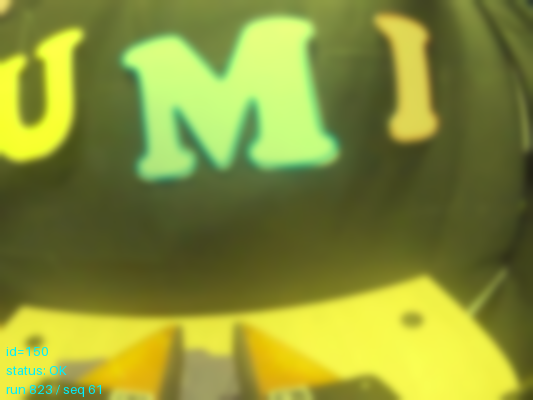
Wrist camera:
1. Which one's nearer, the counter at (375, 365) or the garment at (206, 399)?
garment
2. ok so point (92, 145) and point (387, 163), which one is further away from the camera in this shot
point (387, 163)
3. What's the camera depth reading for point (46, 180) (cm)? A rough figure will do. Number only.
44
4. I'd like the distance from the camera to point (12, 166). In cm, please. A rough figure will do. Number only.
41
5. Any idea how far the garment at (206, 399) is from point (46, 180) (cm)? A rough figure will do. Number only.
58
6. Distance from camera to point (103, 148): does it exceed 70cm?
No
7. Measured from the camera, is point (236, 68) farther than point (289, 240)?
No
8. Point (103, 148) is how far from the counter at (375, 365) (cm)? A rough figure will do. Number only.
69
